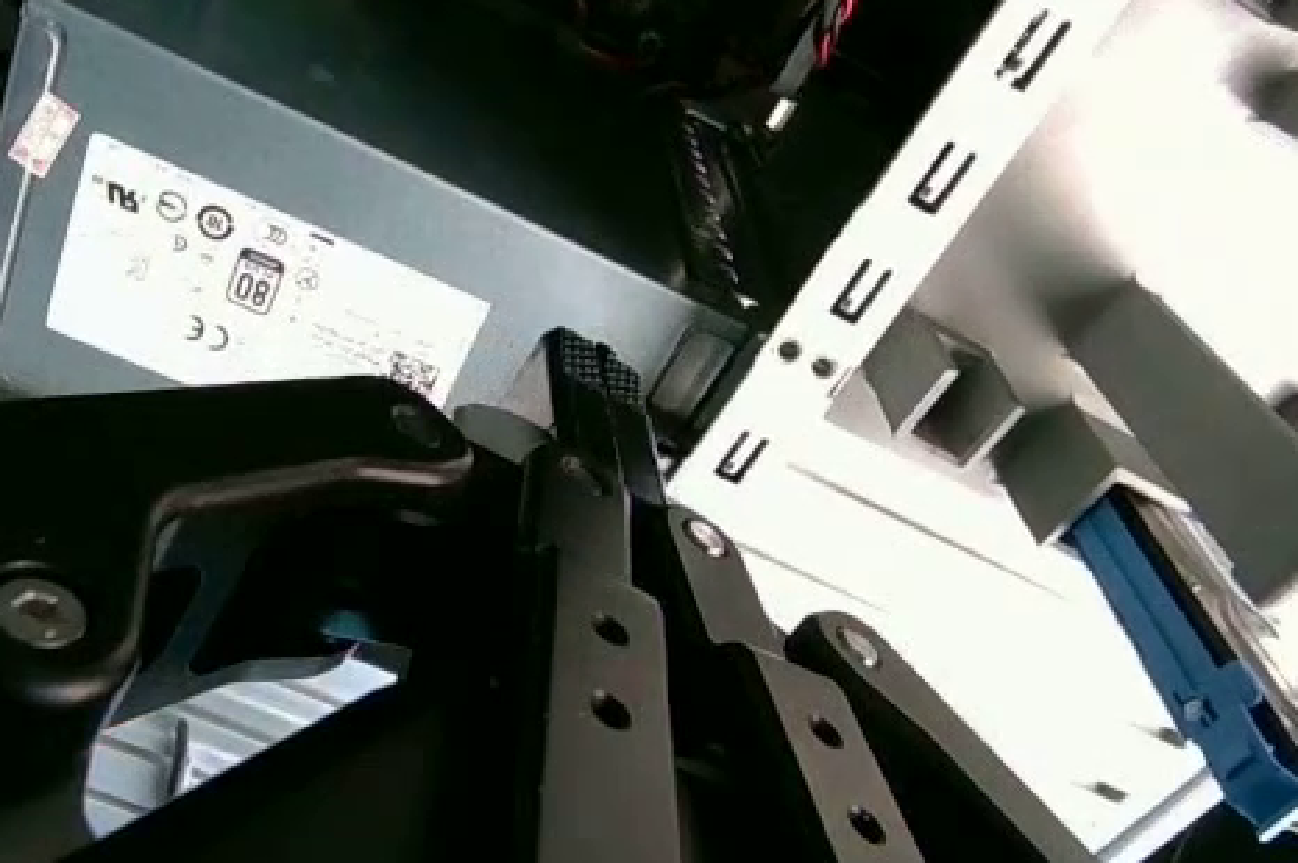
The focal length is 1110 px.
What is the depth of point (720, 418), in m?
0.201
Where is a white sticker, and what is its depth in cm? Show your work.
Location: (188, 279)
Endpoints: (70, 228), (445, 391)
Size in pixels = sqrt((445 - 70)^2 + (391 - 228)^2) = 409 px
True size: about 7.6 cm
Depth = focal length * true size / size in pixels = 1110 * 7.6 / 409 = 20.6 cm
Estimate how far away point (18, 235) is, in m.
0.204
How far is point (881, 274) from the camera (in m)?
0.184
